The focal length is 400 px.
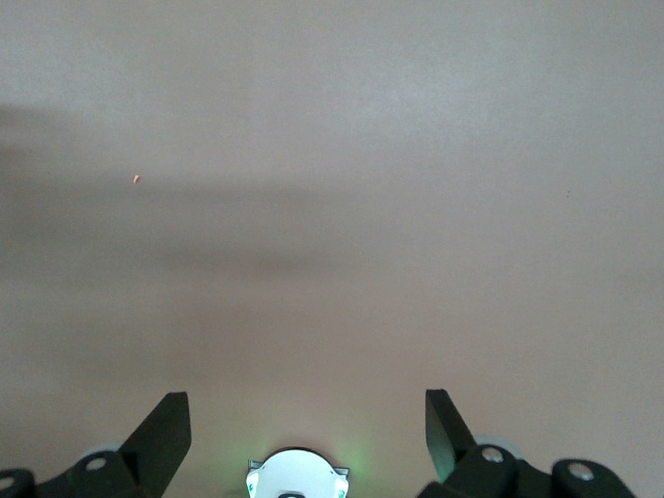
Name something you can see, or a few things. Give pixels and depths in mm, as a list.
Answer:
- crumb (136, 177): 600 mm

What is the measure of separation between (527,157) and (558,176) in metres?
0.056

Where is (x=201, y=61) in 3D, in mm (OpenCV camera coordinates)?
(-184, -262, 552)

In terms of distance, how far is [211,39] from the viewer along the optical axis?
544mm

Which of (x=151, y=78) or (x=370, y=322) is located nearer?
(x=151, y=78)

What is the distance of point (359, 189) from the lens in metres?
0.594

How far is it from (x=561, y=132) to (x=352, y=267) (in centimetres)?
35.7

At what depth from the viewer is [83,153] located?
592mm

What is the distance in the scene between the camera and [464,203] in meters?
0.595

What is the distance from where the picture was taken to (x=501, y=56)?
537 millimetres

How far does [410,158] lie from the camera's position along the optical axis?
57.9 centimetres

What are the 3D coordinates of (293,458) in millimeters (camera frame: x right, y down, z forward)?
(-74, 371, 714)

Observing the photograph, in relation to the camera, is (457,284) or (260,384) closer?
(457,284)

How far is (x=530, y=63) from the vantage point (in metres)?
0.538

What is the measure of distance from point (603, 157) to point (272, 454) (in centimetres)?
73.1

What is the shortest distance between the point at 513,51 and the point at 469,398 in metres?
0.545

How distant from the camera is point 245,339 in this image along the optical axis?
0.669 m

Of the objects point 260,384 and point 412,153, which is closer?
point 412,153
